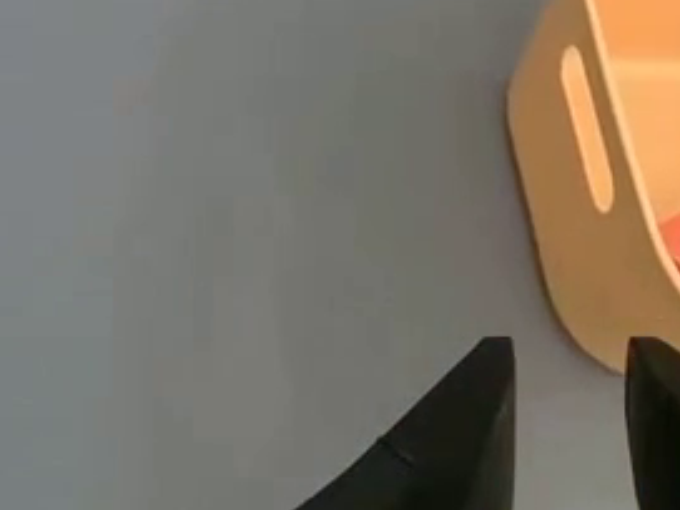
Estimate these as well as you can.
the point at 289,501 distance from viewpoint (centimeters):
22.0
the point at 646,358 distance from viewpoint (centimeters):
9.7
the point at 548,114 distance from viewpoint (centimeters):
23.6
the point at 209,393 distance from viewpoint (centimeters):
22.7
